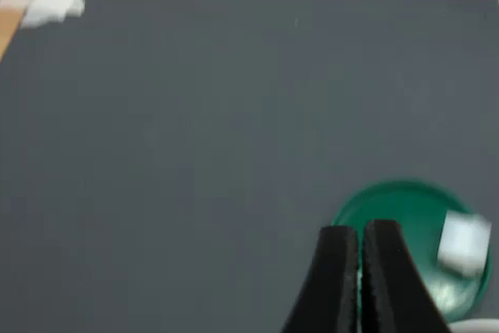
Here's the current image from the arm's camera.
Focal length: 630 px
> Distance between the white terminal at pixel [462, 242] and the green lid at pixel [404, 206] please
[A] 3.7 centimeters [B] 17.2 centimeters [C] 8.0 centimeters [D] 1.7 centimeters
A
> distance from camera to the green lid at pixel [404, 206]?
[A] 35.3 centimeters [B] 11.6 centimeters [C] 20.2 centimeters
A
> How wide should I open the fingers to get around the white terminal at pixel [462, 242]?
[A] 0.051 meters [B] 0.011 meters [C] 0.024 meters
C
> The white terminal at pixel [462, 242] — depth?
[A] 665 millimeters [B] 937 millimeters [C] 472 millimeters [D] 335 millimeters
D
